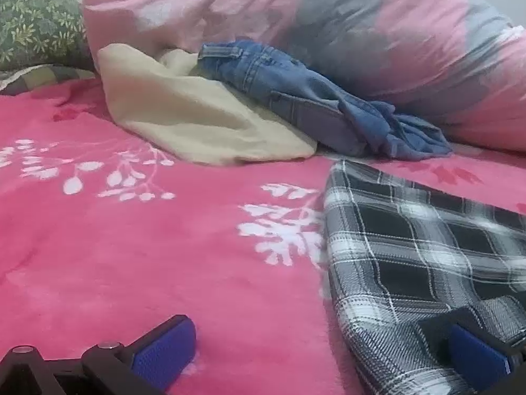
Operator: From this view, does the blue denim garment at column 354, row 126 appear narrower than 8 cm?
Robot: yes
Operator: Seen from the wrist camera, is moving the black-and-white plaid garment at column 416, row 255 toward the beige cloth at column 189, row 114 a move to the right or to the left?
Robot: left
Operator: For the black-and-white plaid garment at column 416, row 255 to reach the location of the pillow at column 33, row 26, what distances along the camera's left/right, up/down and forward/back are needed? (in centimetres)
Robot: left: 51.0, up: 33.9, forward: 22.2
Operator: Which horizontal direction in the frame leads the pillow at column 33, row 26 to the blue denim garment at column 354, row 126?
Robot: right
